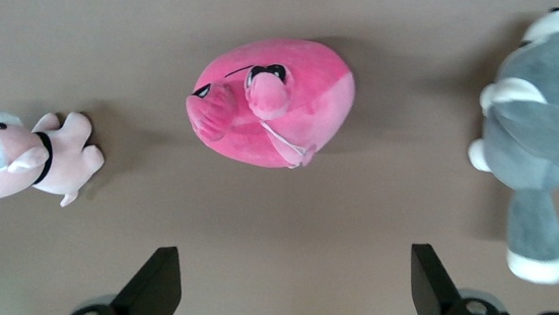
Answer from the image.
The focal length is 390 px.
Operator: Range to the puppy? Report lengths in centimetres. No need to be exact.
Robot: 48 centimeters
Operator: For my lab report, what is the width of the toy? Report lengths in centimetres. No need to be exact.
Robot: 15 centimeters
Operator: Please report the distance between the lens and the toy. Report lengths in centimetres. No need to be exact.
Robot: 34 centimeters
